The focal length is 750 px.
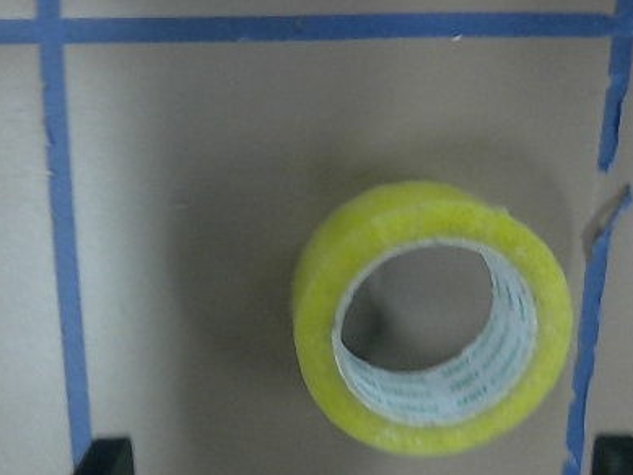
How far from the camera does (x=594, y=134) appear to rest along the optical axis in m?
0.357

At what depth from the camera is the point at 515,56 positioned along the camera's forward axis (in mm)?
349

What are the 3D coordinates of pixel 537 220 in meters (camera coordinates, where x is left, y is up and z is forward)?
(-0.105, 0.008, 0.361)

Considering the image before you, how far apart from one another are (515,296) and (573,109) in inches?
3.61

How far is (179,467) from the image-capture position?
372 mm

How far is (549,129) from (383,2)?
0.315 feet

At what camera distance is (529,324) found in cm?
32.8

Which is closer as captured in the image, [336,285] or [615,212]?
[336,285]

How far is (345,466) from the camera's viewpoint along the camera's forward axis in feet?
1.235

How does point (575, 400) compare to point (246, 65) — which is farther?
point (575, 400)

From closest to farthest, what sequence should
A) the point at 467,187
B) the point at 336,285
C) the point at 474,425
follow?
1. the point at 336,285
2. the point at 474,425
3. the point at 467,187

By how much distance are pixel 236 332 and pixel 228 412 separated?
42mm

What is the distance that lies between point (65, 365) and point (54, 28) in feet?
0.510

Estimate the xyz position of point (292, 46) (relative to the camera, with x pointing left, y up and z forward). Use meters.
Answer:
(0.011, 0.086, 0.343)

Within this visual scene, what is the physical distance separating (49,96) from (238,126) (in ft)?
0.277

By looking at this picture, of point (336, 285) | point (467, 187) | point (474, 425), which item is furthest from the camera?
point (467, 187)

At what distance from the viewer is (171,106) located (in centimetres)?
34.4

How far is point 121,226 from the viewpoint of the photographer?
35.0 cm

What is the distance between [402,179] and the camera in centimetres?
35.4

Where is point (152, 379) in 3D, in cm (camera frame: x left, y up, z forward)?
(8.0, -7.0, 36.4)

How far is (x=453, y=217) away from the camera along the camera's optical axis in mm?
300

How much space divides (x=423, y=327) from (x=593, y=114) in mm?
126

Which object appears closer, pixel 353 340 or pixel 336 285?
pixel 336 285
